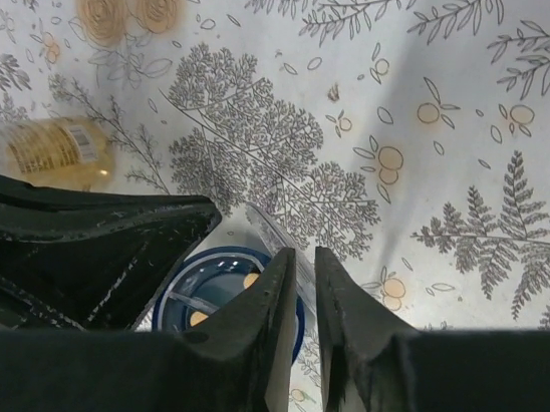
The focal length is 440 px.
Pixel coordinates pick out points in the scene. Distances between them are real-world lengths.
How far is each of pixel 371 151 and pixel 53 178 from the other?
0.17 meters

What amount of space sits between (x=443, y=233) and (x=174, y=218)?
0.12m

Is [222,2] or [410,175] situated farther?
[222,2]

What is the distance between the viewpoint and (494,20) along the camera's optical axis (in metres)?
0.15

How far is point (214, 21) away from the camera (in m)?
0.21

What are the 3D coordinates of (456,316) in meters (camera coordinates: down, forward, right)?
(0.048, 0.184, 0.079)

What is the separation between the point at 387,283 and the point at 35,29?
0.843 feet

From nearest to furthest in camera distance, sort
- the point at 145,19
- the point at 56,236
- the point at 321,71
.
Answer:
the point at 56,236 < the point at 321,71 < the point at 145,19

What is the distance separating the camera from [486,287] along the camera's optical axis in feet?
0.57

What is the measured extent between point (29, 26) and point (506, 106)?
0.28 meters

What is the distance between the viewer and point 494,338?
0.03m

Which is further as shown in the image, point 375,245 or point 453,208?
point 375,245

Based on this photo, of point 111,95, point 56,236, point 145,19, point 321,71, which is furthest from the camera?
point 111,95

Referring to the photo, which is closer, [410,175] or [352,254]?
[410,175]

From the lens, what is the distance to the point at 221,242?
24.2cm

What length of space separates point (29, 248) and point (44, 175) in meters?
0.09

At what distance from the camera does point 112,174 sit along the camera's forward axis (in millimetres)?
273

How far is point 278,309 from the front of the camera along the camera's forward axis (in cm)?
11.2

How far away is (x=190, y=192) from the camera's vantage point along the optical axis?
0.24m

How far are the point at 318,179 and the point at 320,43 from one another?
60 mm

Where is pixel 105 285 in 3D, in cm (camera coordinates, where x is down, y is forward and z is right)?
(3.4, 19.1, -7.2)

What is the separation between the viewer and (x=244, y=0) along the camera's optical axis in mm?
196

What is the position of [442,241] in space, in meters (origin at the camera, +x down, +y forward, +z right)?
(0.015, 0.178, 0.071)
